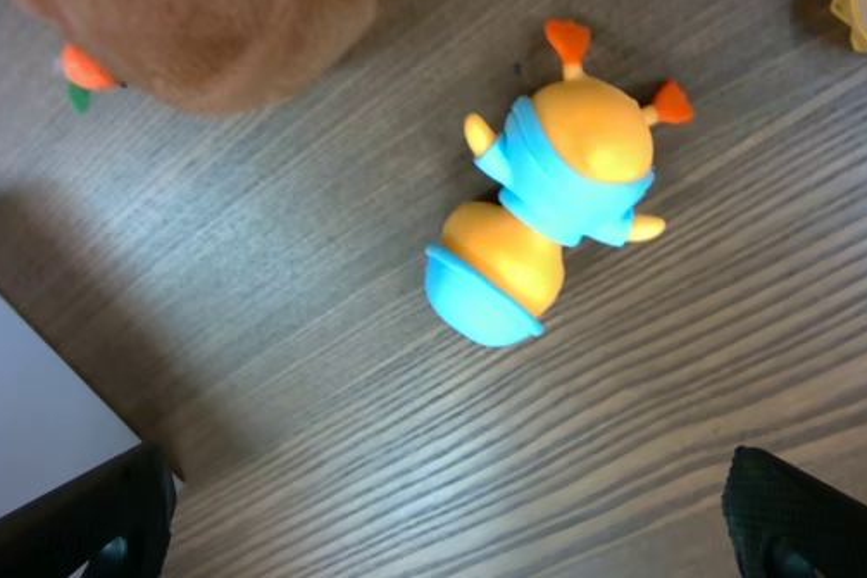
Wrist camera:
Q1. Suppose the frame were flipped horizontally; would the yellow toy @ (567, 161) then be rightward of the brown plush toy @ (214, 31)?
A. no B. yes
A1. A.

Q2. Say the yellow toy @ (567, 161) is blown leftward. Does it drift toward the edge or the middle of the image?
A. the middle B. the edge
A2. A.

Q3. If rows were numbered upward starting from the bottom edge, which of the yellow toy @ (567, 161) or the brown plush toy @ (214, 31) would be in a higher-numbered row?
A. the brown plush toy B. the yellow toy
A3. A.

